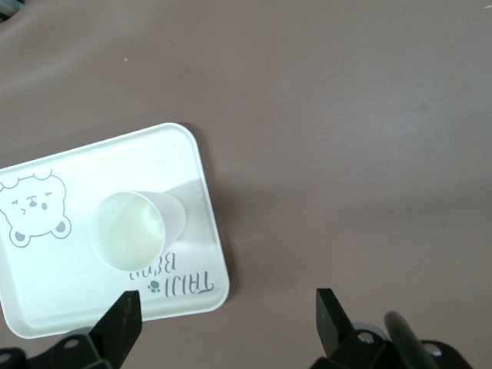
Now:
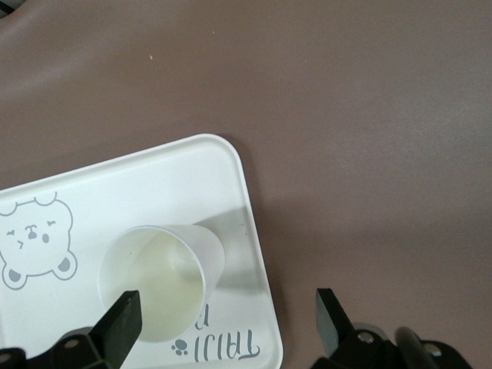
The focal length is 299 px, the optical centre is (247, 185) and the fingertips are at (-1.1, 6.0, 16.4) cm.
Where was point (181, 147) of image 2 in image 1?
[150, 133]
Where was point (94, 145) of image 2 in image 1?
[82, 131]
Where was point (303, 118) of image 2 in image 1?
[244, 110]
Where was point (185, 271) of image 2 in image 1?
[154, 227]
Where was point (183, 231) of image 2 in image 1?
[153, 196]
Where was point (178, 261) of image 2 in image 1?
[149, 219]
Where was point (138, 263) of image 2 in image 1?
[119, 220]
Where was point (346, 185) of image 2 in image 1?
[276, 162]
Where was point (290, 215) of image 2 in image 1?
[235, 185]
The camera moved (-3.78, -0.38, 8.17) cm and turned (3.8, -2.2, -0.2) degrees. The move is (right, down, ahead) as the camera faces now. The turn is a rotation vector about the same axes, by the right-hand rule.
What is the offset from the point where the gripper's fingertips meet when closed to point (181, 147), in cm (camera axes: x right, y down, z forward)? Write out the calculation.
In image 1: (150, 133)
Lens distortion: small
Without the rotation = (150, 133) rotated by (-3.8, 2.2, 0.2) degrees = (164, 153)
Parallax in x = 164 - 181 = -17 px
Pixels from centre = 164 - 247 = -83 px
Depth = (focal length * move right - pixels from centre * move ahead) / parallax = (299 * (-3.78) - (-83) * 8.17) / (-17) = (-1130.22 - (-678.11)) / (-17) = -452.11 / (-17) = 26.6 cm
Right of the camera = (x - centre x) * depth / focal length = (181 - 247) * 26.6 / 299 = -5.9 cm
Down from the camera = (y - centre y) * depth / focal length = (147 - 185) * 26.6 / 299 = -3.4 cm
Offset = (right, down, depth) - fingertips = (-5.9, -3.4, 26.6) - (-1.1, 6.0, 16.4) = (-4.8, -9.4, 10.2) cm
Between the fingers? no
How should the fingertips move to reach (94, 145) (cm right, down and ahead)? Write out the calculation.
In image 1: (82, 131)
Lens distortion: small
Without the rotation = (82, 131) rotated by (-3.8, 2.2, 0.2) degrees = (98, 152)
Parallax in y = 152 - 145 = 7 px, too small to triangulate
Estimated depth ≈ 29.5 cm
Right of the camera = (x - centre x) * depth / focal length = (94 - 247) * 29.5 / 299 = -15.1 cm
Down from the camera = (y - centre y) * depth / focal length = (145 - 185) * 29.5 / 299 = -3.9 cm
Offset = (right, down, depth) - fingertips = (-15.1, -3.9, 29.5) - (-1.1, 6.0, 16.4) = (-14.0, -9.9, 13.1) cm
Between the fingers? no
